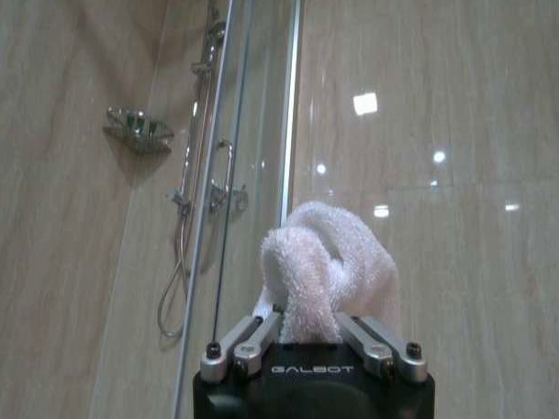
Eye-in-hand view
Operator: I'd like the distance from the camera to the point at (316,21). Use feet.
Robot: 4.6 feet.
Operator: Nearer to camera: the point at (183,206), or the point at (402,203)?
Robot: The point at (402,203).
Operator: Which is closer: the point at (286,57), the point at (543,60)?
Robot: The point at (543,60).
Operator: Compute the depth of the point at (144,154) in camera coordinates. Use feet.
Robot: 5.2 feet.
